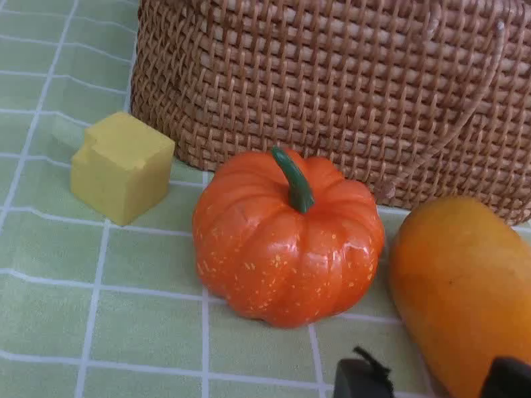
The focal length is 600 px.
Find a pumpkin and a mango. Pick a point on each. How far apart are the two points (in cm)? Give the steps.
Pumpkin: pixel (285, 242), depth ≈ 23.1 cm
Mango: pixel (486, 295), depth ≈ 23.1 cm
Offset across the image ≈ 7.8 cm
Depth offset = 23.1 − 23.1 = 0.0 cm
Straight-line distance = √(offset across the image² + depth offset²) = √(7.8² + 0.0²) = 7.8 cm
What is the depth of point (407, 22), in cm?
26.9
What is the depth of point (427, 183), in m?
0.327
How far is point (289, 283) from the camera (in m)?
0.235
